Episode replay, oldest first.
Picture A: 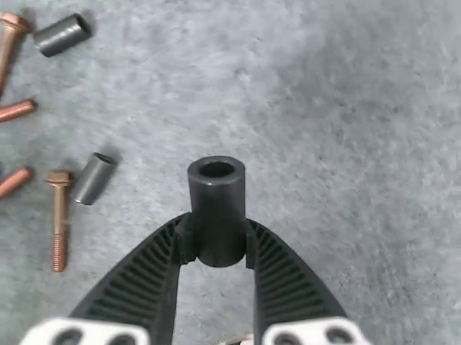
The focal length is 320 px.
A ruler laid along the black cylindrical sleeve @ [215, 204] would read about forty-one millimetres.
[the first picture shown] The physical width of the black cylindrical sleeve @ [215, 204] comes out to nineteen millimetres.
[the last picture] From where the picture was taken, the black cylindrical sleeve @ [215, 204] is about one hundred eight millimetres away.
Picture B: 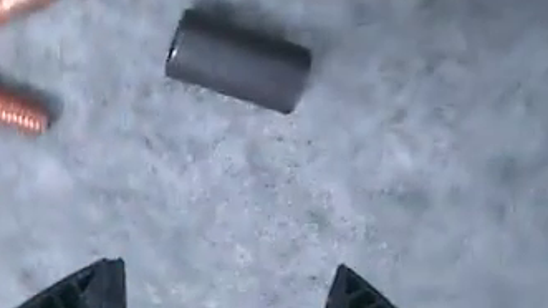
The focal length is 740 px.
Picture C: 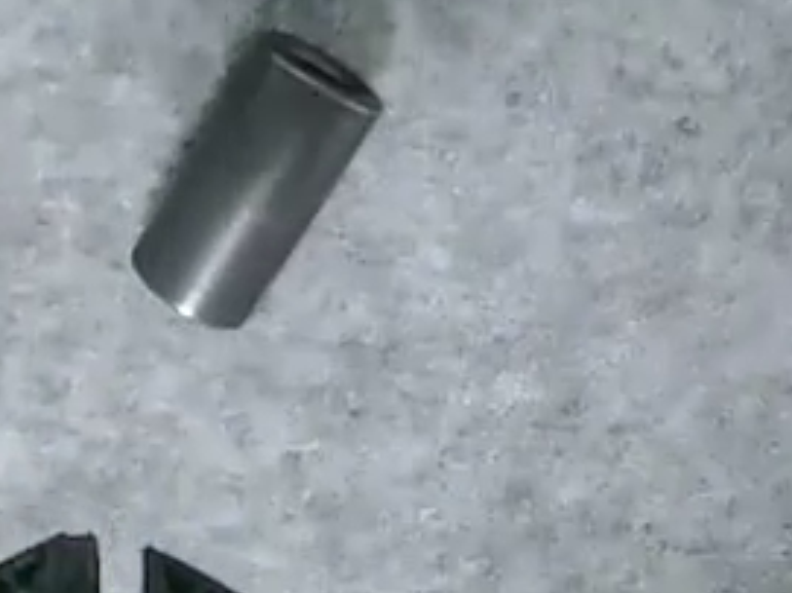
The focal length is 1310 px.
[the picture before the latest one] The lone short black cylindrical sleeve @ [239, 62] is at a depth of one hundred eighty-two millimetres.
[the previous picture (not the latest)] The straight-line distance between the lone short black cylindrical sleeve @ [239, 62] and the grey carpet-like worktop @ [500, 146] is eighty millimetres.
